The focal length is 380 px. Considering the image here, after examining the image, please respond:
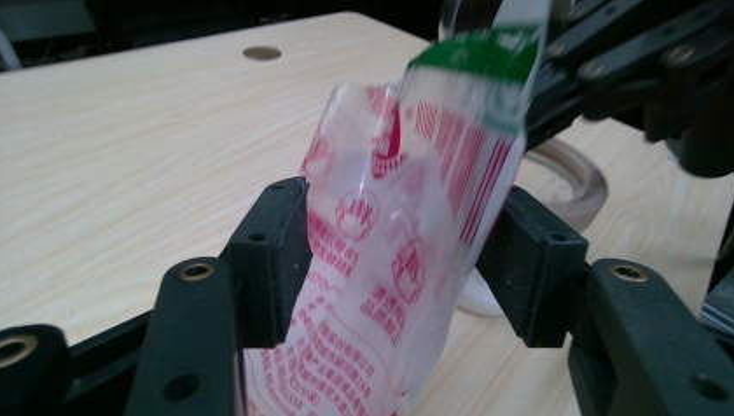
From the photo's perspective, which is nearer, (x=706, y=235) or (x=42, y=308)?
(x=42, y=308)

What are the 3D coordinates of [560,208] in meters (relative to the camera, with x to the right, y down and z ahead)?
(0.091, 0.000, 0.179)

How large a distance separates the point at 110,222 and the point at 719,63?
32.5 cm

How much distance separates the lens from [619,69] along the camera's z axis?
0.130 metres

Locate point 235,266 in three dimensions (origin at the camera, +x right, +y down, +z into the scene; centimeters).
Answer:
(-2.6, 1.2, 7.6)

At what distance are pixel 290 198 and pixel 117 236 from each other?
0.701 ft

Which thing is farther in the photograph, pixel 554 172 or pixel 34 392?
pixel 554 172

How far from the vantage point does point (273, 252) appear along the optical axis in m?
0.075

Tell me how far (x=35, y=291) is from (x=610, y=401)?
276 millimetres

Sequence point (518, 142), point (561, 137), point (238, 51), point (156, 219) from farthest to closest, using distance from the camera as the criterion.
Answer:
point (238, 51), point (561, 137), point (156, 219), point (518, 142)

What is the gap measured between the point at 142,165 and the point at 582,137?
1.460ft

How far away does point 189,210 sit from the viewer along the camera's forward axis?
27.4 cm

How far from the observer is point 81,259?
0.766 feet

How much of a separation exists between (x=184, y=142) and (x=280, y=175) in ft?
0.316

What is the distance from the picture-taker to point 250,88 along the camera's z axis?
0.422 meters

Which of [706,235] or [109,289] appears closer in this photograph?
[109,289]

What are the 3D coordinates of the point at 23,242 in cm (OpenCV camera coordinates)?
(-21.7, 2.2, 23.8)

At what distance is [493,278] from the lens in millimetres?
94

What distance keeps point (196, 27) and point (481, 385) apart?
1.237 m

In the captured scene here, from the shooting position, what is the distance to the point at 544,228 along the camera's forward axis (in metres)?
0.080

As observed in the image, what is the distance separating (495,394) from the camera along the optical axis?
20.2 cm

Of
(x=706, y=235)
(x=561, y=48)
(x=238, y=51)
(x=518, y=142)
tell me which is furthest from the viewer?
(x=238, y=51)

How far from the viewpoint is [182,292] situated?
0.216 feet
